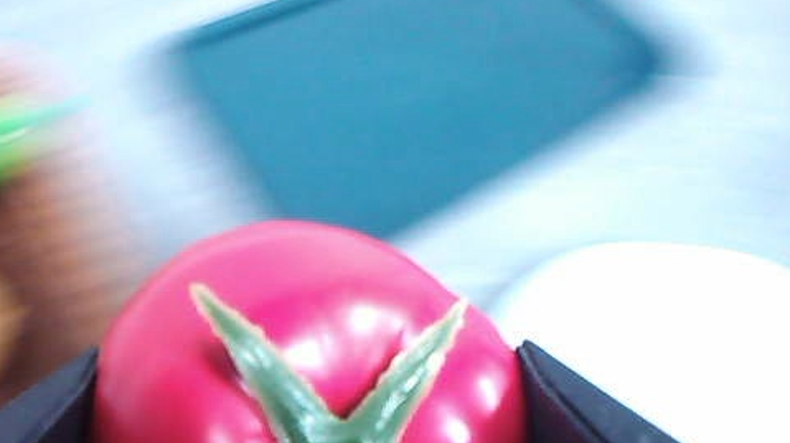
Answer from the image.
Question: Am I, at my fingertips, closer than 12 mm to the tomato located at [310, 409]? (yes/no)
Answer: No.

